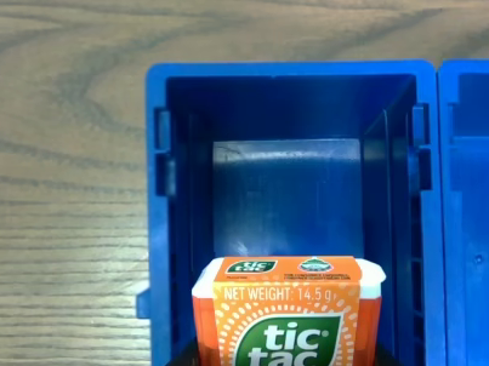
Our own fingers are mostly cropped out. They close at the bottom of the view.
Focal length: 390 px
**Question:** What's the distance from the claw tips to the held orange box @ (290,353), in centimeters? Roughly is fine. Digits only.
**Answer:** 2

